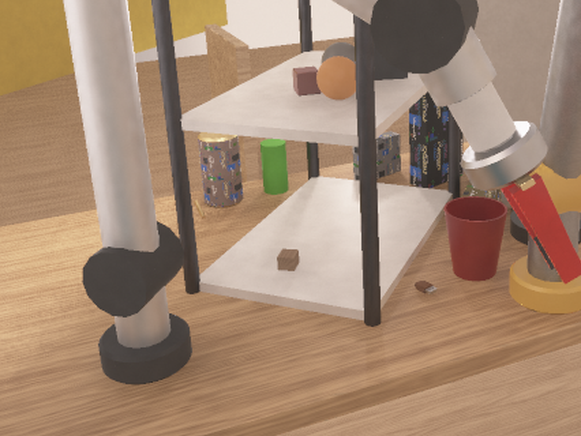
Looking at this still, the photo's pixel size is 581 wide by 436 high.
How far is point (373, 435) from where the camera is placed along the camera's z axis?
1.836 metres

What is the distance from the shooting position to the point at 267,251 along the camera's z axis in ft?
3.722

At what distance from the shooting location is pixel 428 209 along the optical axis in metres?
1.229

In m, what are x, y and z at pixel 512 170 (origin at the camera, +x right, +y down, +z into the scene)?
(0.185, -0.039, 0.645)

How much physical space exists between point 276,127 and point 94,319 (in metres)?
0.342

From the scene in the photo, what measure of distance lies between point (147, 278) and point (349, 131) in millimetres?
273

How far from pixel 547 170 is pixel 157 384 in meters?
0.499

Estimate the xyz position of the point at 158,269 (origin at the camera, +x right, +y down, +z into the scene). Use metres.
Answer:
(-0.139, 0.053, 0.861)

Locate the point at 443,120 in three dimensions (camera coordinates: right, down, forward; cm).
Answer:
(26.0, -16.5, 131.0)

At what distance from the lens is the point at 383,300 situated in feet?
3.285

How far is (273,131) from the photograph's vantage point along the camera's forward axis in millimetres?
922

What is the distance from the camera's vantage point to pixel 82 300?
1.073m

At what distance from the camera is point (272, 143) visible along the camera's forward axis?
133.9 cm

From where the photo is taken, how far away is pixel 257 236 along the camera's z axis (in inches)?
46.54

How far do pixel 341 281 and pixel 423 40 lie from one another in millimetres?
487

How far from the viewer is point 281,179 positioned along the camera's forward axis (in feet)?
4.437
